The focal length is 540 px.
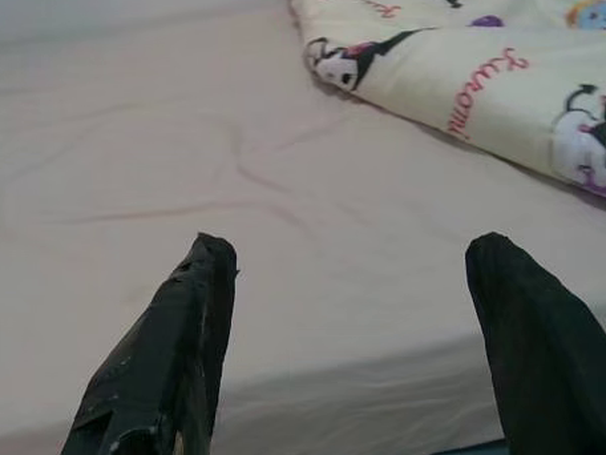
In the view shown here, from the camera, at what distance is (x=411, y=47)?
2.368 ft

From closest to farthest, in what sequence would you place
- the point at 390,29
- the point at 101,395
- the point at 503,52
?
the point at 101,395 < the point at 503,52 < the point at 390,29

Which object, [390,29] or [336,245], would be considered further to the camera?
[390,29]

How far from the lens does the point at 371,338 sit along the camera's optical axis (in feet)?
1.778

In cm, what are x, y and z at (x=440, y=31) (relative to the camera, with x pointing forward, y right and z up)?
(72.4, 18.5, 26.5)

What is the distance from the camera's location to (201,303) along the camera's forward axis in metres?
0.080

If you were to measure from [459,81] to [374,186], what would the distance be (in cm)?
17.0

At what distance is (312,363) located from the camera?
0.538 m

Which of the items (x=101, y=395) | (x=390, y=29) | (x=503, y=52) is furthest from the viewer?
(x=390, y=29)

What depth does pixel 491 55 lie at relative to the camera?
0.676 meters

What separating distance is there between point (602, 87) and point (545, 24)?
0.291 metres

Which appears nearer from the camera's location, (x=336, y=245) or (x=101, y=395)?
(x=101, y=395)

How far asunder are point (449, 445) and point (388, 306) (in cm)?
21.5

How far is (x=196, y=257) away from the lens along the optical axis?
0.093 metres

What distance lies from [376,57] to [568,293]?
2.335 ft

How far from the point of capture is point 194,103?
2.861 ft

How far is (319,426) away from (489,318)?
526 millimetres

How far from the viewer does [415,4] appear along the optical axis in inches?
36.38

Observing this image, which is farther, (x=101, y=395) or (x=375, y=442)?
(x=375, y=442)

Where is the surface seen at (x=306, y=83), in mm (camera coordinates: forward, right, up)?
(874, 5, 234)

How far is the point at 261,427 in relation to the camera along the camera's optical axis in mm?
571

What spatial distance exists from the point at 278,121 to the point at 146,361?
0.763 metres

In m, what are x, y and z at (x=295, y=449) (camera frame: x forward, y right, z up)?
(0.606, -0.008, -0.243)
